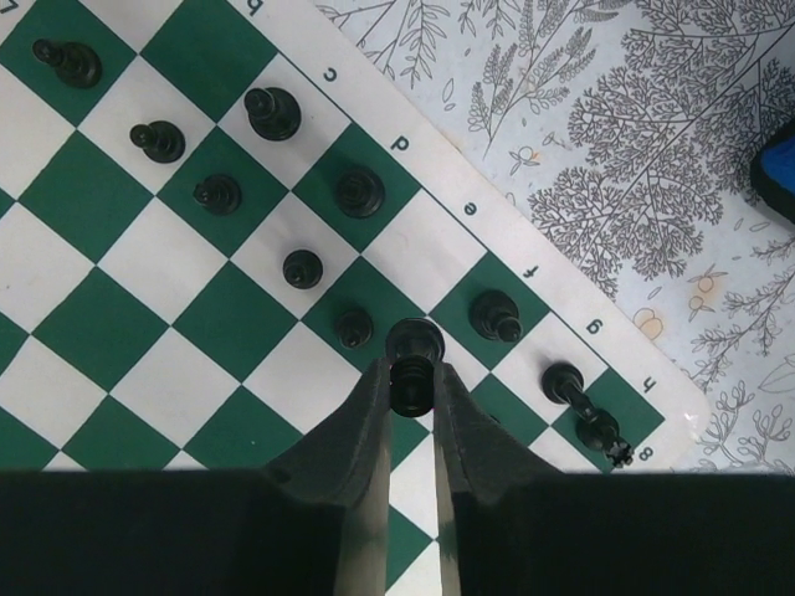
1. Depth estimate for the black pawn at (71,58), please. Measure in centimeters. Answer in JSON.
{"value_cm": 18.9}
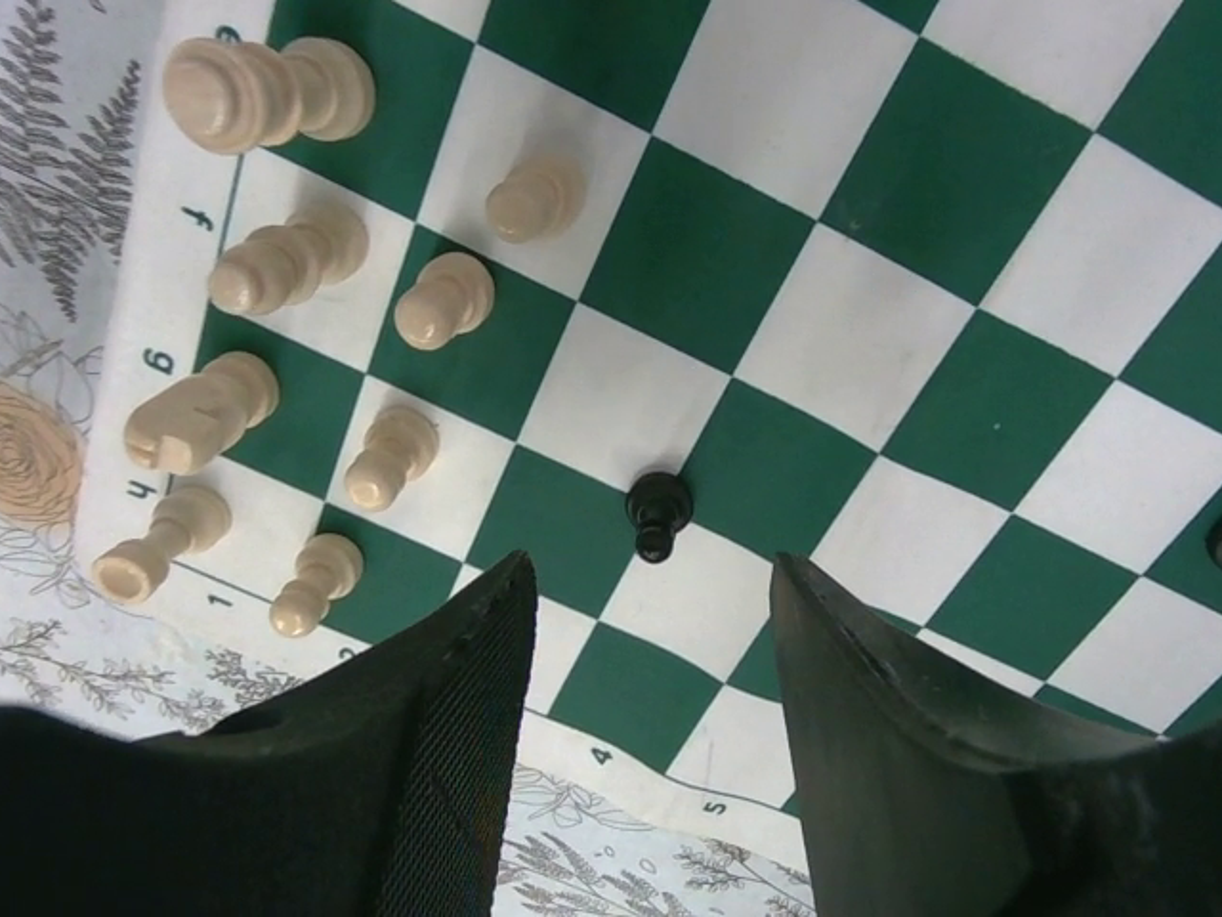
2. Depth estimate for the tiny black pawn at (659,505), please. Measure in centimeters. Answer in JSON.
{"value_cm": 18.8}
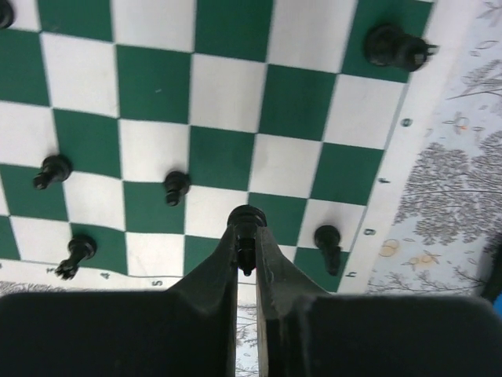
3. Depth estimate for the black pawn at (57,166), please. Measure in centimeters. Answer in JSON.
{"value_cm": 18.9}
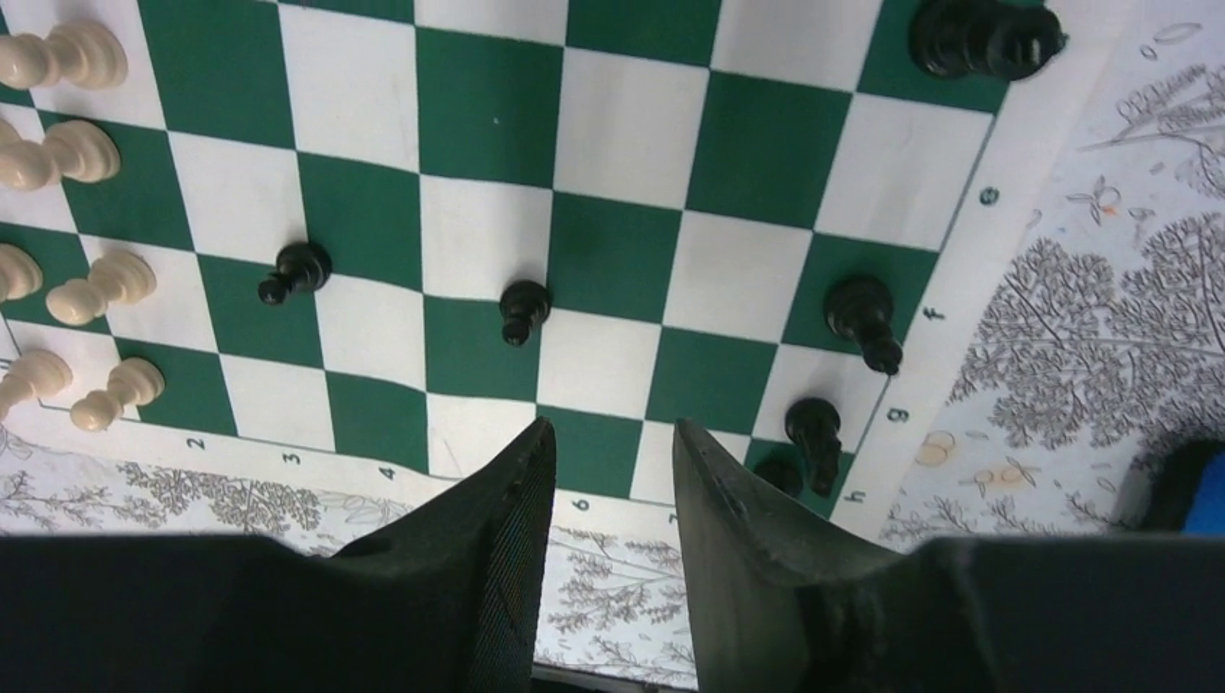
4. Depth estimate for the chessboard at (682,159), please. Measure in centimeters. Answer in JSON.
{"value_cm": 16.8}
